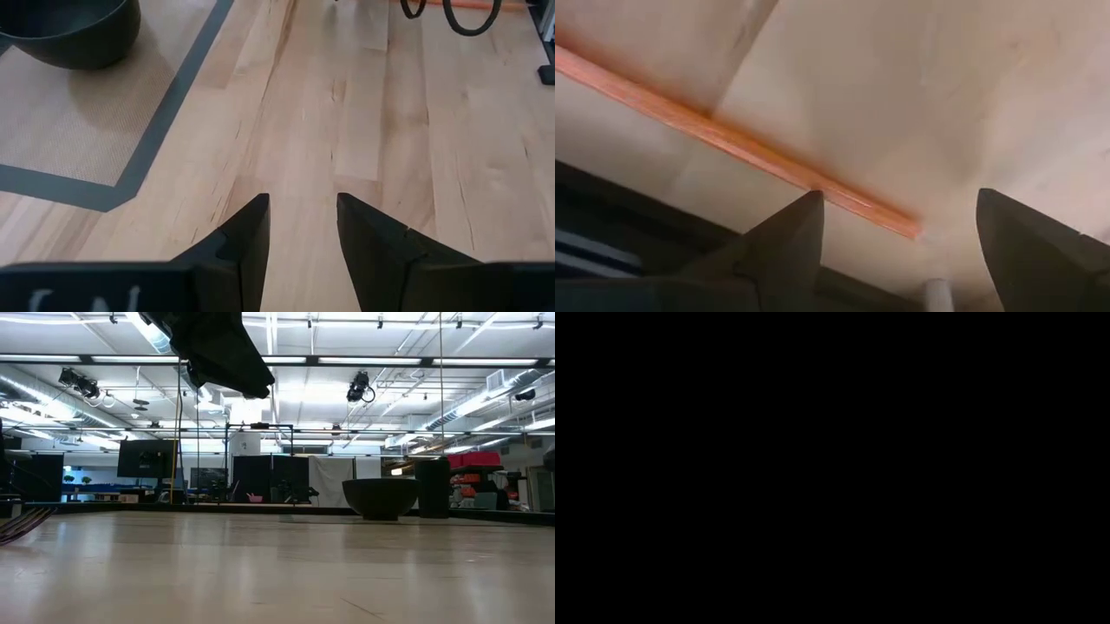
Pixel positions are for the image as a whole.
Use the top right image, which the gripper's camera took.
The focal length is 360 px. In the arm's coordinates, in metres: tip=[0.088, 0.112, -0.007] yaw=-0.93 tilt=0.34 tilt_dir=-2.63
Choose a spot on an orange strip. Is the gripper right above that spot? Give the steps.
Orange strip: pixel (720, 134)
Where the gripper would land: (903, 189)
Error right in the picture ≈ -0.053 m
Error up in the picture ≈ 0.021 m
Picture right, in the arm's axes = (cos(yaw), sin(yaw)) = (cos(-0.93), sin(-0.93)) = (0.598, -0.802)
Picture up, in the arm's axes = (-sin(yaw), cos(yaw)) = (0.802, 0.598)
Move = error right × picture right + error up × picture up = -0.053 × (0.598, -0.802) + 0.021 × (0.802, 0.598) = (-0.015, 0.055) m
Goal = tip + move = (0.088, 0.112) + (-0.015, 0.055) = (0.073, 0.167) m
Length of the move = √((-0.015)² + 0.055²) = 0.057 m
Lined up (within 0.02 m)? 0.057 ≥ 0.02, so no
